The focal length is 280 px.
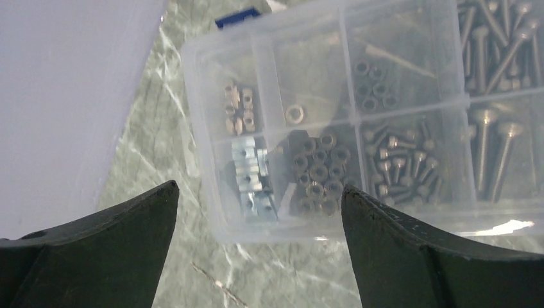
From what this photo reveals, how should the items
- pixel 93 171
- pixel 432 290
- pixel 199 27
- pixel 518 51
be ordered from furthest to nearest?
pixel 93 171, pixel 199 27, pixel 518 51, pixel 432 290

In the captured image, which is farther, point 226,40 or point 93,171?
point 93,171

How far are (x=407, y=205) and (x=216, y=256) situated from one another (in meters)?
0.158

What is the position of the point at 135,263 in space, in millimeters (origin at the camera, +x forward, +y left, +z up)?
(102, 50, -40)

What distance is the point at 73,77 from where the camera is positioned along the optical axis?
195 millimetres

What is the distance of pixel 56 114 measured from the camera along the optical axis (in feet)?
0.652

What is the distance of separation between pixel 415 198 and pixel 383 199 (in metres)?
0.019

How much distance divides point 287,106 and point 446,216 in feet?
0.421

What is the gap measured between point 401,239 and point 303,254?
142 millimetres

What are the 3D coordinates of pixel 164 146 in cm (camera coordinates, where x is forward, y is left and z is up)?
(24.3, 9.4, 0.8)

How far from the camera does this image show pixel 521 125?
0.158 m

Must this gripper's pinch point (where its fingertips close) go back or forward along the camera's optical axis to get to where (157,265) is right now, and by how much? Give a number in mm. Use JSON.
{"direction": "back", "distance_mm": 28}

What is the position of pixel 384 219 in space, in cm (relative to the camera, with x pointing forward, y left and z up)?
(9.4, -3.9, -2.2)

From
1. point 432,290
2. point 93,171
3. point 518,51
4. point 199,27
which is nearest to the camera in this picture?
point 432,290

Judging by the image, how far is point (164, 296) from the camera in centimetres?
26.3

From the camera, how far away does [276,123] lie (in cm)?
20.7

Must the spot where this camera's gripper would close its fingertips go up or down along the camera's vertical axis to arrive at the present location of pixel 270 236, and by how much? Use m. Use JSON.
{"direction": "down", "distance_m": 0.046}

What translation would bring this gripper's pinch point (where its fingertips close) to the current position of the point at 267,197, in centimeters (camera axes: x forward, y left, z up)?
(6.7, -0.3, -1.5)

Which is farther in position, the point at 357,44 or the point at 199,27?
the point at 199,27

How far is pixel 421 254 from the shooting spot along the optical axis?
0.229 ft

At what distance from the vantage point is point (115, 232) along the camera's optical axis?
88mm

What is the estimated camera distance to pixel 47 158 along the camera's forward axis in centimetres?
21.1

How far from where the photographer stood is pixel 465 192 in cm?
17.1

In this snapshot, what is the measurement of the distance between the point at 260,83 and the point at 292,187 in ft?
0.267

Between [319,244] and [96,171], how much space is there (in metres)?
0.214

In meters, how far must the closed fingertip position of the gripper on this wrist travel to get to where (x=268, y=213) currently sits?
0.074

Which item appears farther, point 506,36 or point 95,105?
point 95,105
